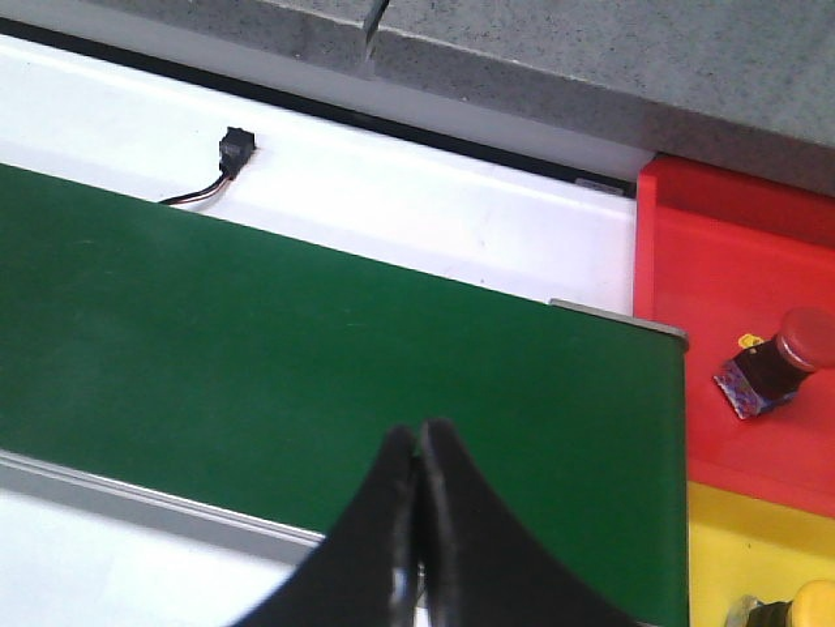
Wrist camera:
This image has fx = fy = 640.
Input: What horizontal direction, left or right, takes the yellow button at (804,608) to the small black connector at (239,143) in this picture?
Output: left
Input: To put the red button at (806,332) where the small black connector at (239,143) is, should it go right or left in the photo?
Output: left
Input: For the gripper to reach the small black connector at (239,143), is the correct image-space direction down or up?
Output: up
